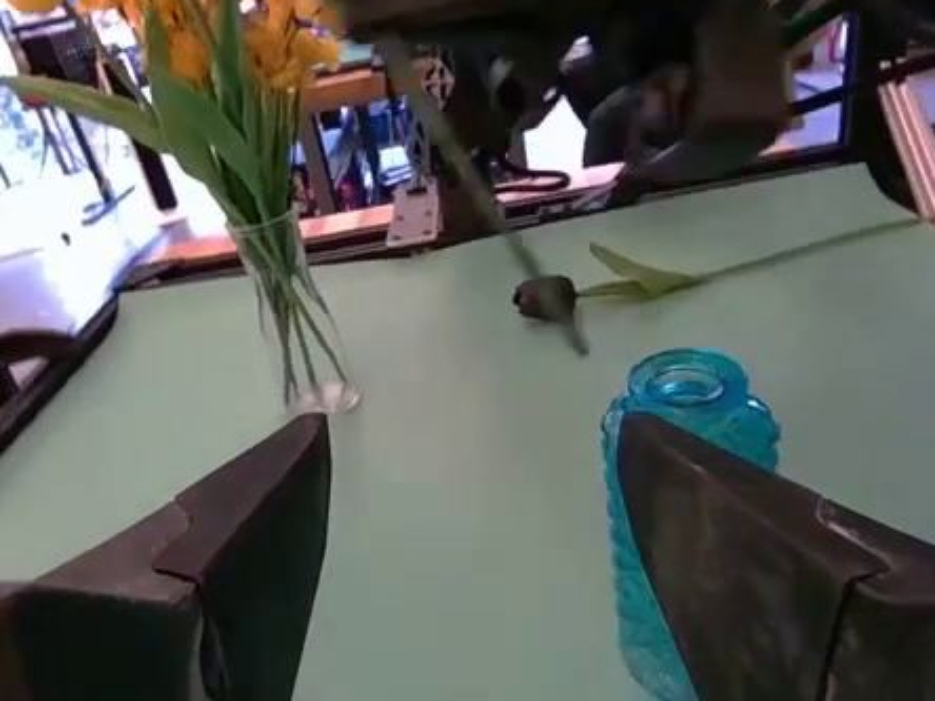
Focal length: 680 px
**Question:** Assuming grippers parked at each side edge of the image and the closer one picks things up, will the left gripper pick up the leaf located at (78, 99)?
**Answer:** yes

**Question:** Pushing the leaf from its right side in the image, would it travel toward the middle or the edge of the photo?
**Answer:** the edge

